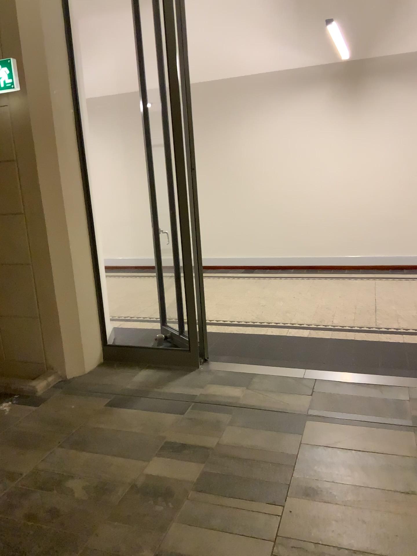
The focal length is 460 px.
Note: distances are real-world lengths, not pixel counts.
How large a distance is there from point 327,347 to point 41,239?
2479 millimetres

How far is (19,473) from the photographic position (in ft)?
8.02

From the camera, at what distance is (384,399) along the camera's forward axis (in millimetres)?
2973

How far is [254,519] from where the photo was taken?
2.01 m

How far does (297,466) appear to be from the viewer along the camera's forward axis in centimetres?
236

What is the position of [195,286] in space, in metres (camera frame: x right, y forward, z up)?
(-0.09, 3.60, -0.12)

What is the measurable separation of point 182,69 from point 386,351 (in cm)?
271

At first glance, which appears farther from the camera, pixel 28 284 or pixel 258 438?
pixel 28 284

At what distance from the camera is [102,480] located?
92.7 inches

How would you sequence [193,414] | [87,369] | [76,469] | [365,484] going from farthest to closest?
[87,369], [193,414], [76,469], [365,484]

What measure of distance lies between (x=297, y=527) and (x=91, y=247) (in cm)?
260

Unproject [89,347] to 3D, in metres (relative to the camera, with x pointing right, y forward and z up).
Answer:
(-0.97, 3.79, -0.62)

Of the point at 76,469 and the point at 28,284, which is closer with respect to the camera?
the point at 76,469

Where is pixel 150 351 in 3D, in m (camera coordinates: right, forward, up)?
(-0.49, 3.93, -0.68)

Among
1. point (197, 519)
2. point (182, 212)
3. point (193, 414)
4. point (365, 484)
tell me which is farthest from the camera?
point (182, 212)

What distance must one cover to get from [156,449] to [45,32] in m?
2.90

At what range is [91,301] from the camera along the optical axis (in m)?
3.79

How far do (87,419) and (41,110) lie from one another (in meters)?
2.17

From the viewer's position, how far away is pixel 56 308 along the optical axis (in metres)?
3.57

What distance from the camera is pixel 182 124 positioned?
11.2 ft

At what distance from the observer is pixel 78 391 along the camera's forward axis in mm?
3416

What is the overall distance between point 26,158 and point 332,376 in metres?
2.76

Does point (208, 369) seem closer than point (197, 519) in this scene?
No
